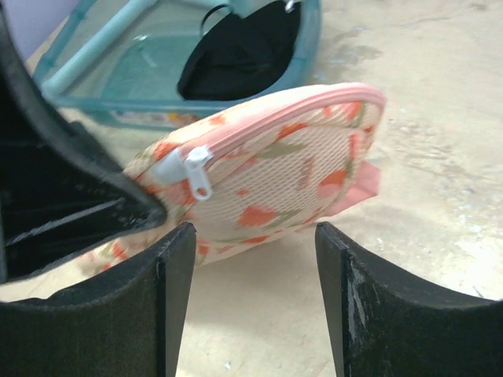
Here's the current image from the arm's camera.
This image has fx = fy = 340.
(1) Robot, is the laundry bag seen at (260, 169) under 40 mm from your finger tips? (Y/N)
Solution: Y
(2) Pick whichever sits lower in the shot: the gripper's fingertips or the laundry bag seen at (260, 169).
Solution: the gripper's fingertips
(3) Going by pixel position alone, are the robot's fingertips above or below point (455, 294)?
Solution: above
